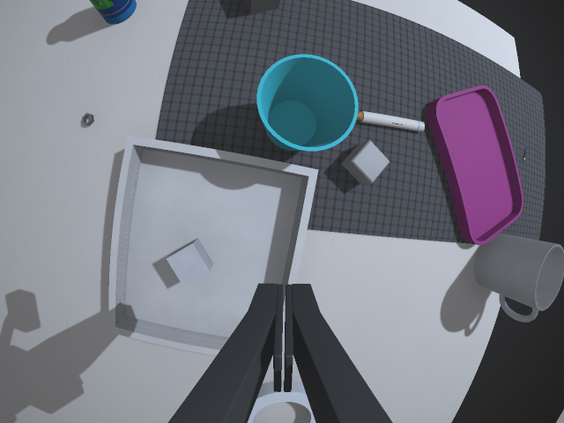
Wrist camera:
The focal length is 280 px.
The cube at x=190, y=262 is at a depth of 0.252 meters.
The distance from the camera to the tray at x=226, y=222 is 0.285 meters.
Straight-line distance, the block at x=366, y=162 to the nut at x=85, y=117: 0.313 meters.
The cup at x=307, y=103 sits 0.282 meters from the camera.
